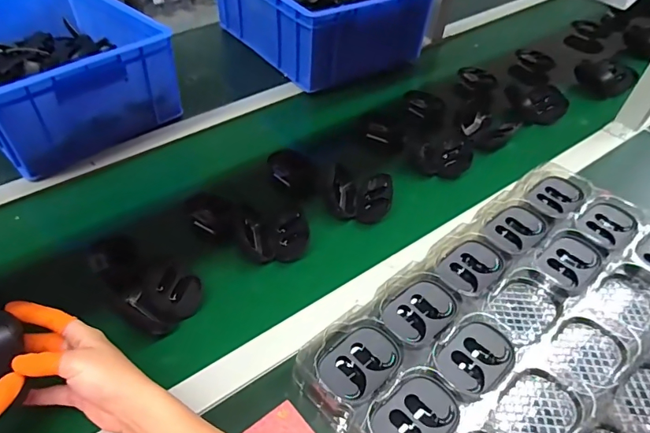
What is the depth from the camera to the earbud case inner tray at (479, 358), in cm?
45.8
